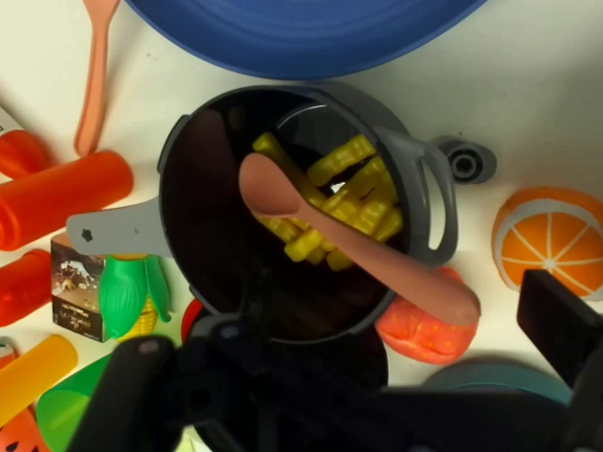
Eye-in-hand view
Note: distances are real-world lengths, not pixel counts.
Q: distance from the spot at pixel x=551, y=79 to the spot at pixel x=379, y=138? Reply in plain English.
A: About 0.105 m, straight-line.
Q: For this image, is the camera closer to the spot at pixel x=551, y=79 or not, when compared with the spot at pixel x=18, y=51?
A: Yes
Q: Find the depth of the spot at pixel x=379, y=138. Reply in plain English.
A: Roughly 0.169 m from the viewpoint.
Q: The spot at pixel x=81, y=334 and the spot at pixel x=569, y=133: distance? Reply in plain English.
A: ~0.347 m
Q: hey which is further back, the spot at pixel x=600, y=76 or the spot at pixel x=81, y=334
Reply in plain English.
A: The spot at pixel x=81, y=334 is further away.
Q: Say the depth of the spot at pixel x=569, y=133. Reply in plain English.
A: 0.218 m or so.
